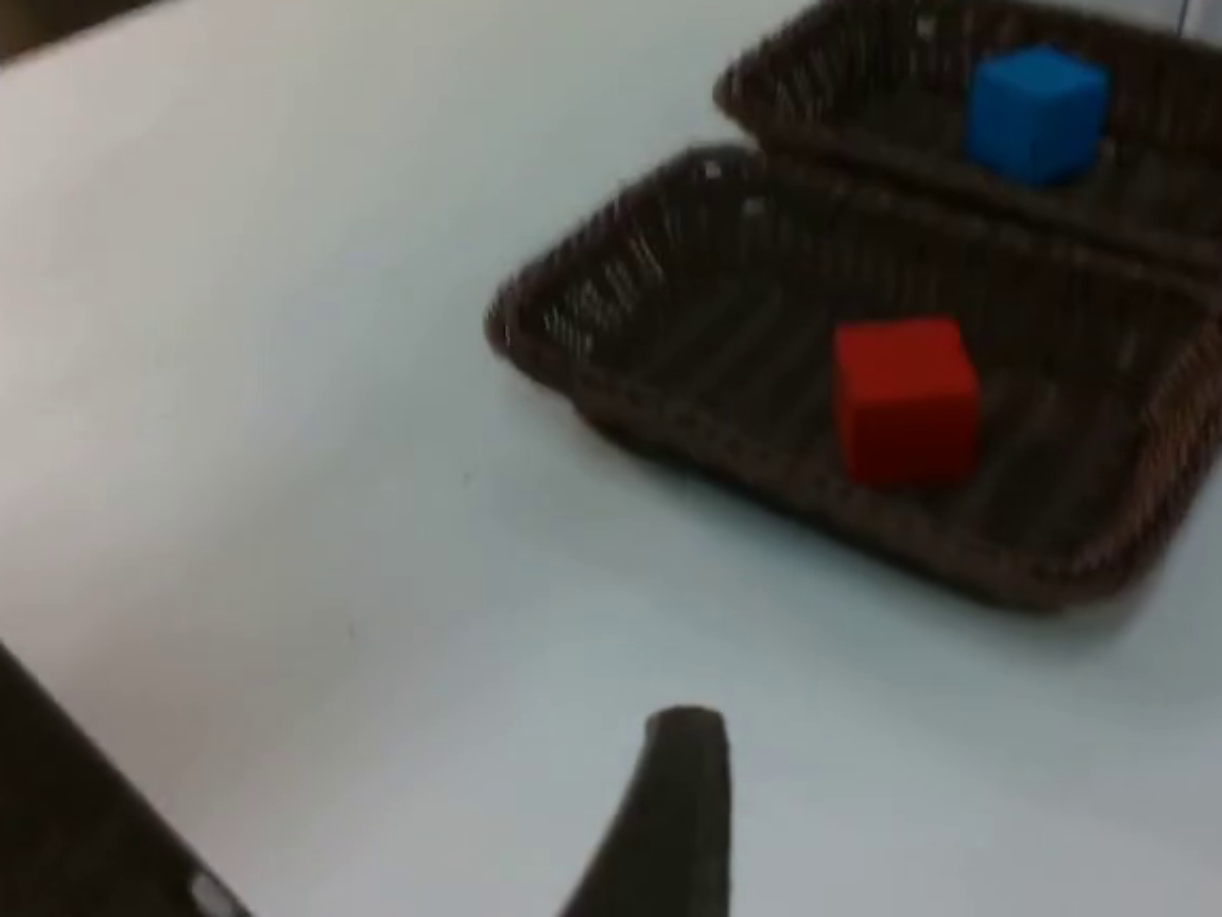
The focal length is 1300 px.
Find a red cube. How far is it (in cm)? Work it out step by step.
Location: (907, 399)
Edge pixels: (903, 321), (911, 483)
Apparent size = √((911 − 903)² + (483 − 321)²) = 162 px
True size ≈ 6.7 cm
Depth = focal length × true size / apparent size = 1300 × 6.7 / 162 = 53.8 cm
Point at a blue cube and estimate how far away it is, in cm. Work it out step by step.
Location: (1035, 114)
Edge pixels: (968, 104), (1103, 125)
Apparent size = √((1103 − 968)² + (125 − 104)²) = 137 px
True size ≈ 6.9 cm
Depth = focal length × true size / apparent size = 1300 × 6.9 / 137 = 65.5 cm
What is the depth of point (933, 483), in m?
0.538
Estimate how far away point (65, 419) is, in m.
0.617
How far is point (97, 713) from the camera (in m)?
0.492
